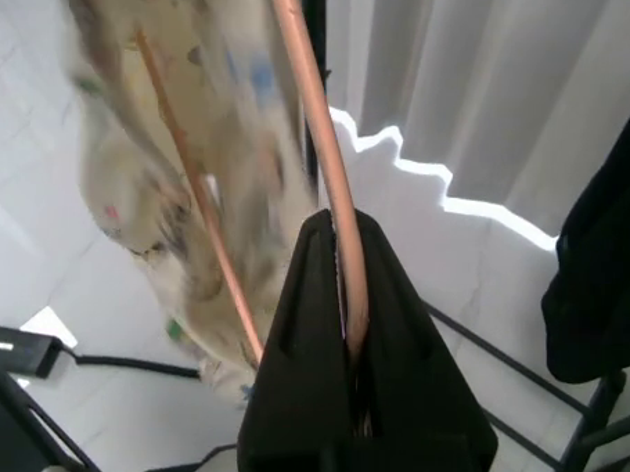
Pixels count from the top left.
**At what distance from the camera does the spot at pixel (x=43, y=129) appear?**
That's 57.5 in.

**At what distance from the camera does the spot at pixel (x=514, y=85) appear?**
That's 40.2 in.

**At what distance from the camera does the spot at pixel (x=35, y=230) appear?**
That's 49.0 in.

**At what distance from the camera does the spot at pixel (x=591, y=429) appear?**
That's 37.8 in.

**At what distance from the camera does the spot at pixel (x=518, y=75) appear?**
That's 39.4 in.

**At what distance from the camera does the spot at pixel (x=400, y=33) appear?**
That's 45.7 in.

